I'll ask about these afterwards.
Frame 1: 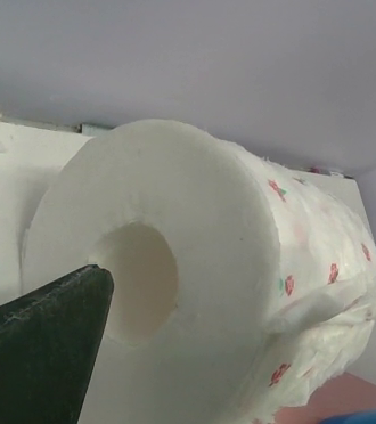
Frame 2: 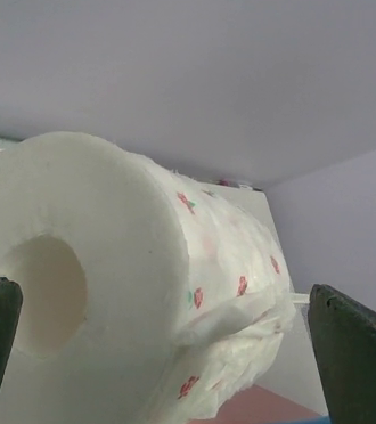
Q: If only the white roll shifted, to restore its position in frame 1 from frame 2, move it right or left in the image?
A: right
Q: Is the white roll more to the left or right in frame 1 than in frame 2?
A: right
